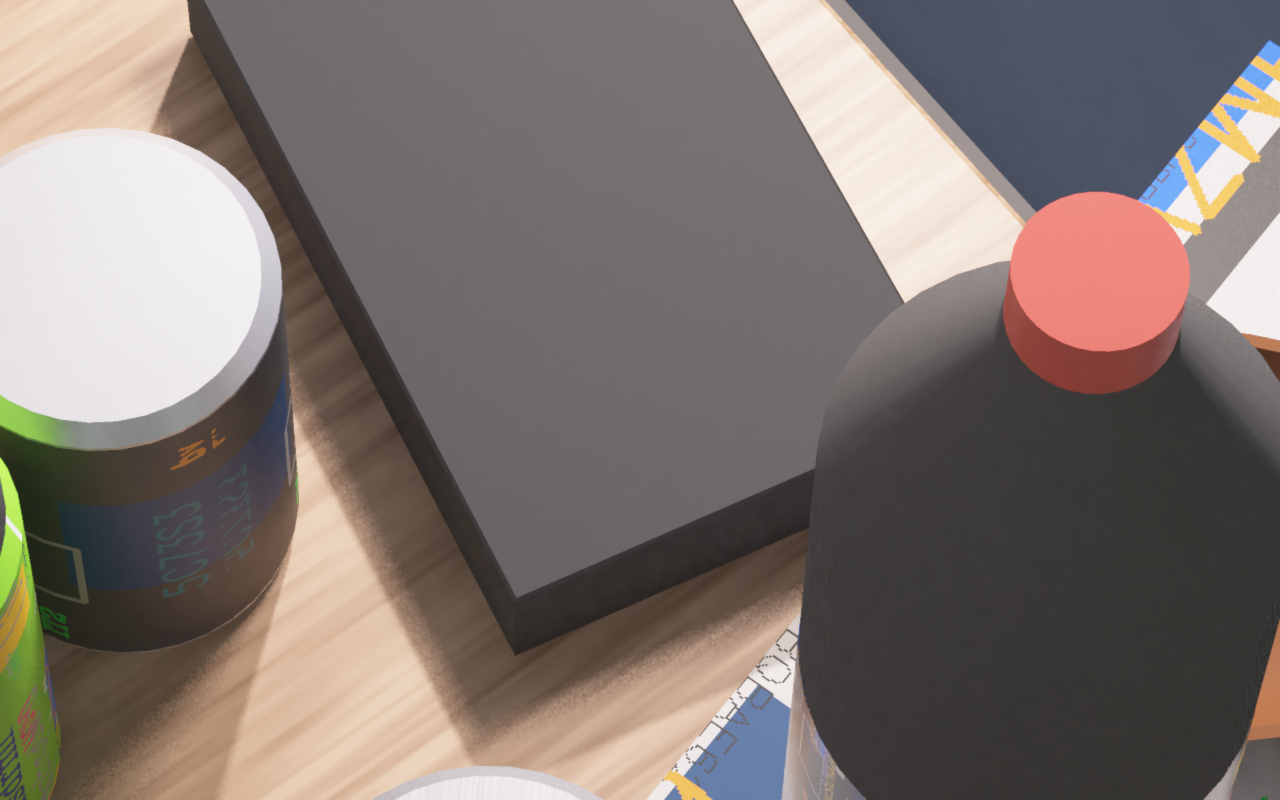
Compute the depth of the bottle at column 1042, row 533 in camera coordinates. (Unit: m)
1.03 m
Give me the depth of the can at column 142, row 388. (Unit: m)
1.21 m
Less than 0.6 m between the lens and pixel column 433, row 726? Yes or no?
No
